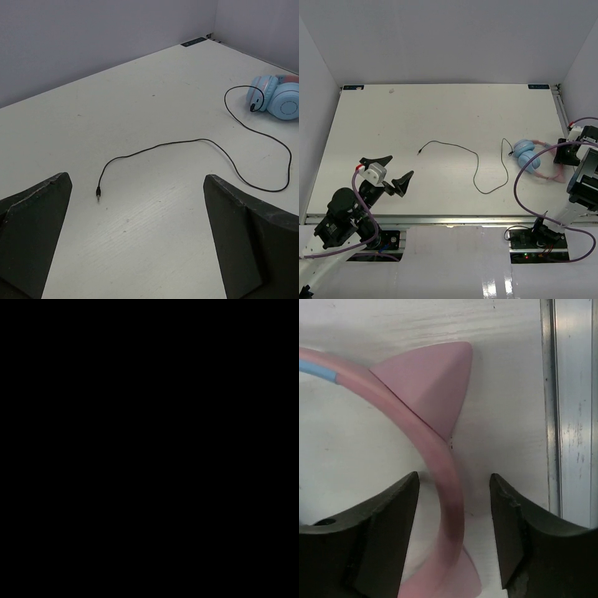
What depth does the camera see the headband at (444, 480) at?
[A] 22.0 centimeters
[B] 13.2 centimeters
[B] 13.2 centimeters
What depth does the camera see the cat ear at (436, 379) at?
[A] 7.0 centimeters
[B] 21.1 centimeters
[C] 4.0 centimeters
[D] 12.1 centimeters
[D] 12.1 centimeters
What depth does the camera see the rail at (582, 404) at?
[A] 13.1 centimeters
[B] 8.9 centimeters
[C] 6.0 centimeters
[A] 13.1 centimeters
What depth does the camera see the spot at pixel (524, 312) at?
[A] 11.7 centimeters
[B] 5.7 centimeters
[A] 11.7 centimeters
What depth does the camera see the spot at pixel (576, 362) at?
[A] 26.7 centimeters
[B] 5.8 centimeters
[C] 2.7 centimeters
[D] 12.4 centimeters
[D] 12.4 centimeters
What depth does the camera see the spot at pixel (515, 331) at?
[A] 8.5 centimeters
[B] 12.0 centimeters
[B] 12.0 centimeters
